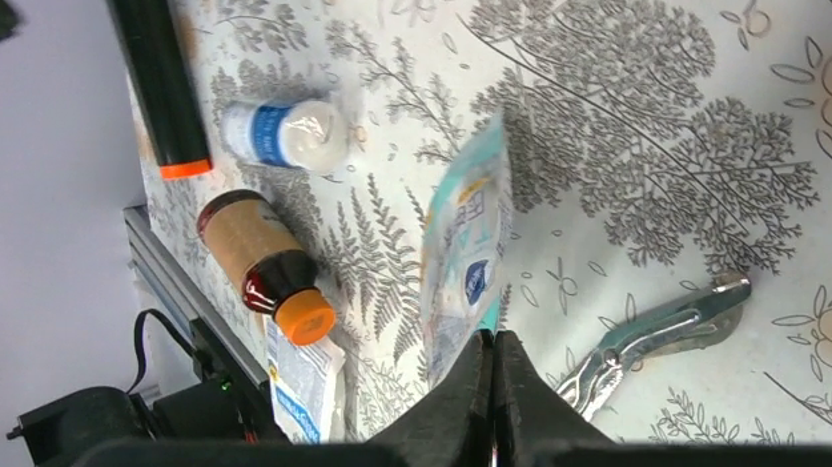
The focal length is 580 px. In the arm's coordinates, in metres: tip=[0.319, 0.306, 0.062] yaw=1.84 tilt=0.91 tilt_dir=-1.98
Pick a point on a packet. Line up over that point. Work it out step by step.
Packet: at (482, 236)
Where the gripper would land: (622, 284)
Gap right in the image ≈ -0.022 m
Gap up in the image ≈ 0.021 m
Image right, in the arm's axes = (cos(yaw), sin(yaw)) = (cos(1.84), sin(1.84)) = (-0.266, 0.964)
Image up, in the arm's axes = (-sin(yaw), cos(yaw)) = (-0.964, -0.266)
Move = gap right × image right + gap up × image up = -0.022 × (-0.266, 0.964) + 0.021 × (-0.964, -0.266) = (-0.014, -0.027) m
Goal = tip + move = (0.319, 0.306) + (-0.014, -0.027) = (0.305, 0.279) m
Distance to move = √((-0.014)² + (-0.027)²) = 0.030 m
Lined up already (within 0.02 m)? 0.030 ≥ 0.02, so no
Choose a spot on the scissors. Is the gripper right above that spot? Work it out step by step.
Scissors: at (694, 322)
Where the gripper would land: (622, 284)
Gap right in the image ≈ 0.027 m
Gap up in the image ≈ -0.003 m
Image right, in the arm's axes = (cos(yaw), sin(yaw)) = (cos(1.84), sin(1.84)) = (-0.266, 0.964)
Image up, in the arm's axes = (-sin(yaw), cos(yaw)) = (-0.964, -0.266)
Move = gap right × image right + gap up × image up = 0.027 × (-0.266, 0.964) + (-0.003) × (-0.964, -0.266) = (-0.004, 0.027) m
Goal = tip + move = (0.319, 0.306) + (-0.004, 0.027) = (0.315, 0.333) m
Distance to move = √((-0.004)² + 0.027²) = 0.027 m
Lined up (within 0.02 m)? 0.027 ≥ 0.02, so no
